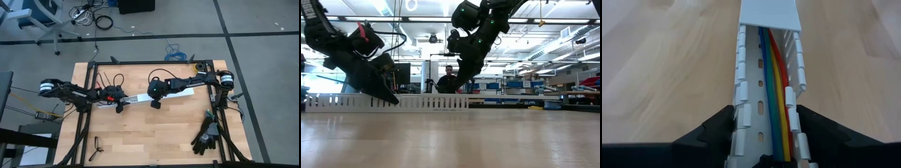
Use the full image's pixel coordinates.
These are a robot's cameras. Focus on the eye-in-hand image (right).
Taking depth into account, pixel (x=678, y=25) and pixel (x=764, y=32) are 0.11 metres apart.
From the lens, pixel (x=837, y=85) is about 0.15 metres away.
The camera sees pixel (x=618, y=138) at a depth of 0.11 metres.
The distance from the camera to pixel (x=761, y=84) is 0.14 metres.
